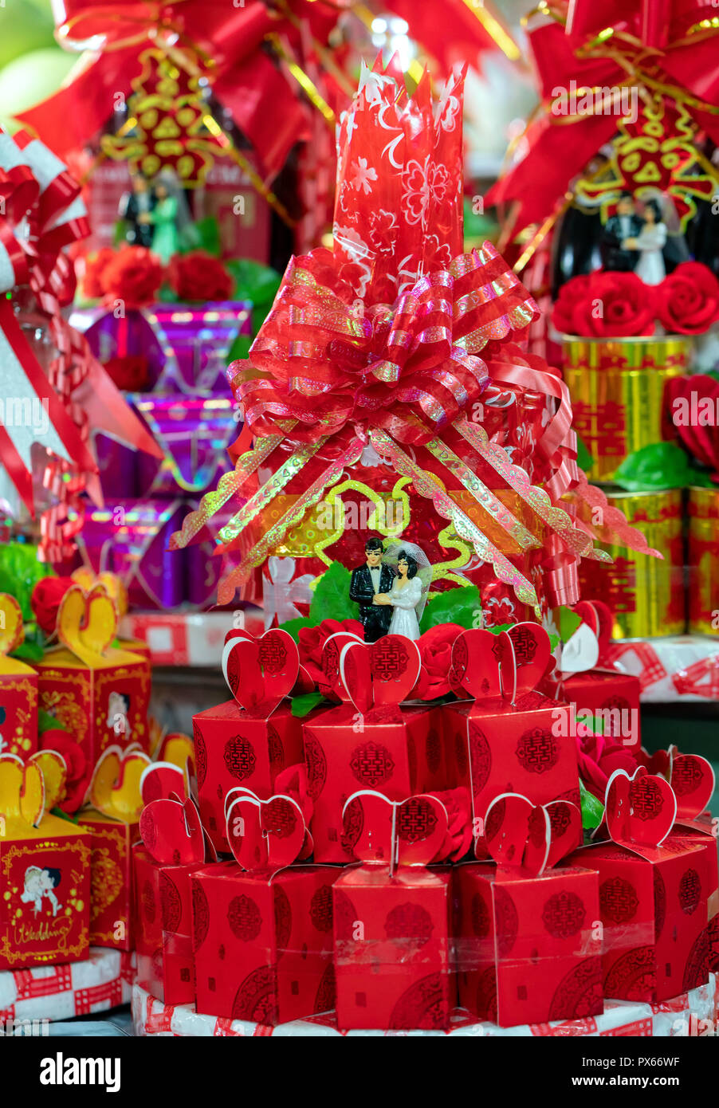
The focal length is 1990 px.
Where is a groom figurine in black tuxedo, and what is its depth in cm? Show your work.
Location: (369, 588)
Opposite edges: (371, 539), (374, 642)
Size in the image = √((374 - 371)² + (642 - 539)²) = 103 px
True size ≈ 5.2 cm
Depth = focal length · true size / size in the image = 1990 · 5.2 / 103 = 100.5 cm
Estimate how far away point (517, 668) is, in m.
0.968
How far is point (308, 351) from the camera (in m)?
0.980
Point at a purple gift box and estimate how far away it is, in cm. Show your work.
Location: (170, 340)
Opposite edges: (73, 324), (249, 334)
Size in the image = √((249 - 73)² + (334 - 324)²) = 176 px
True size ≈ 12.2 cm
Depth = focal length · true size / size in the image = 1990 · 12.2 / 176 = 137.9 cm
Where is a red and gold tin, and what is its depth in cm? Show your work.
Location: (620, 394)
Opposite edges: (588, 476), (642, 338)
Size in the image = √((642 - 588)² + (476 - 338)²) = 148 px
True size ≈ 9.4 cm
Depth = focal length · true size / size in the image = 1990 · 9.4 / 148 = 126.4 cm
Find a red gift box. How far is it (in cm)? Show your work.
Location: (264, 915)
Opposite edges: (259, 1022), (288, 773)
Size in the image = √((288 - 259)² + (1022 - 773)²) = 251 px
True size ≈ 12.0 cm
Depth = focal length · true size / size in the image = 1990 · 12.0 / 251 = 95.1 cm
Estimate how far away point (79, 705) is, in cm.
112.7
